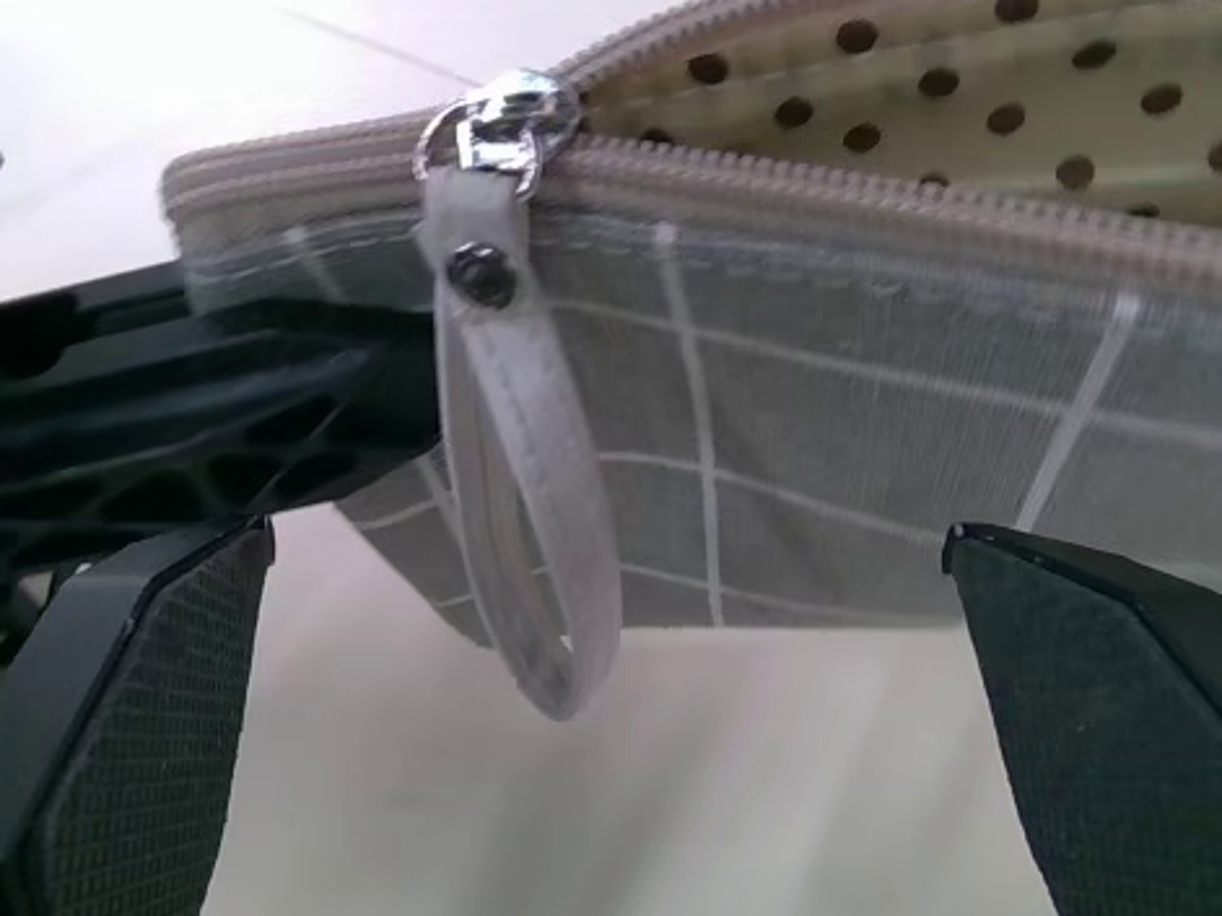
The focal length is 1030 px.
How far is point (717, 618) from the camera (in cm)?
15.9
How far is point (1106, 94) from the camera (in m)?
0.101
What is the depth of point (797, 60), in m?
0.102
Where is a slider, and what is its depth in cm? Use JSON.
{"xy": [496, 131], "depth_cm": 9.9}
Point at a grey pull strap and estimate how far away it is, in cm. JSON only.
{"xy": [530, 499], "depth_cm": 11.1}
